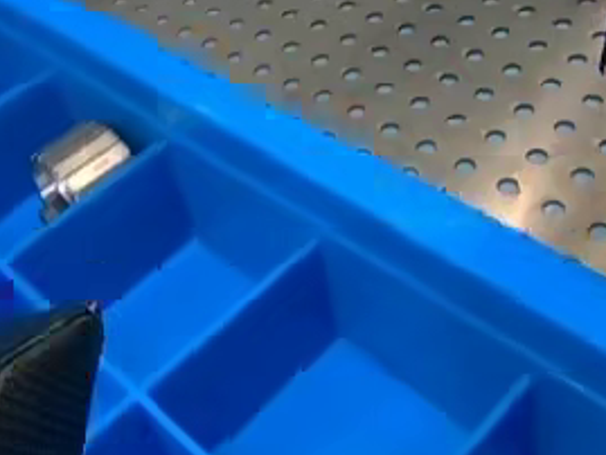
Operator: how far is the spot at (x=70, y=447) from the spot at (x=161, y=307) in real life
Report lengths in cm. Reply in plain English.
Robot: Between the spot at (x=161, y=307) and the spot at (x=70, y=447), the distance is 14.7 centimeters.
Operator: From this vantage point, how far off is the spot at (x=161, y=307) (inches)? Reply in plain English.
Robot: The camera sees the spot at (x=161, y=307) at a depth of 9.4 inches.
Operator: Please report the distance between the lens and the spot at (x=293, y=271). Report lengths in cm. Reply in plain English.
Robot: Seen from the camera, the spot at (x=293, y=271) lies at a depth of 19.8 centimeters.
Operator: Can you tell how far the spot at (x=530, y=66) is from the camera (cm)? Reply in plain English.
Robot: The spot at (x=530, y=66) appears at a camera distance of 30.3 centimeters.
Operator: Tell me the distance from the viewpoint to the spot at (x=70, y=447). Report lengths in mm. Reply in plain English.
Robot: The camera is separated from the spot at (x=70, y=447) by 93 millimeters.
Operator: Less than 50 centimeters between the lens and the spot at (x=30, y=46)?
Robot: Yes
